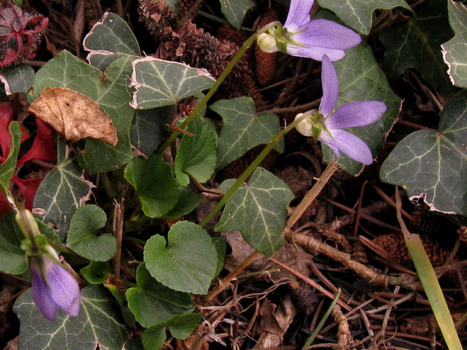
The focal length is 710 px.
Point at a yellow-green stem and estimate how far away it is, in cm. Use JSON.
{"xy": [250, 170], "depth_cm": 14.5}
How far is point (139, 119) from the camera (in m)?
0.163
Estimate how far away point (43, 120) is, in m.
0.154
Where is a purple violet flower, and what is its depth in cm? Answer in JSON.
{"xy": [340, 119], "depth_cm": 13.6}
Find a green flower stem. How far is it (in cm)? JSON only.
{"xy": [216, 84], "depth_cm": 14.5}
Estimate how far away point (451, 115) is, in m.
0.172
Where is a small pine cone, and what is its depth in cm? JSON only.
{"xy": [403, 253], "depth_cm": 17.7}
